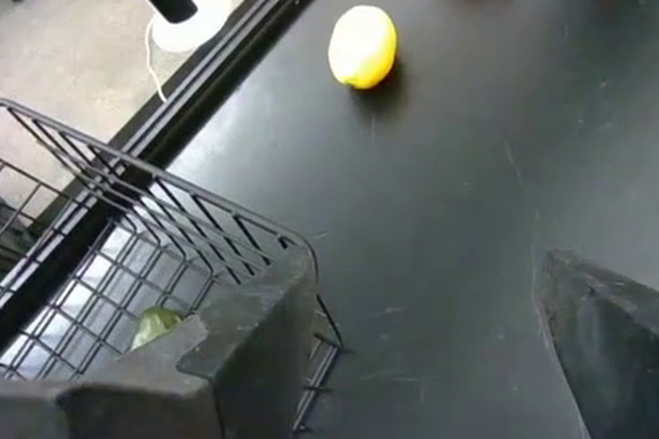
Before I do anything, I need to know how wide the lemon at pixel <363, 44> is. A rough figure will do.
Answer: 5 centimeters
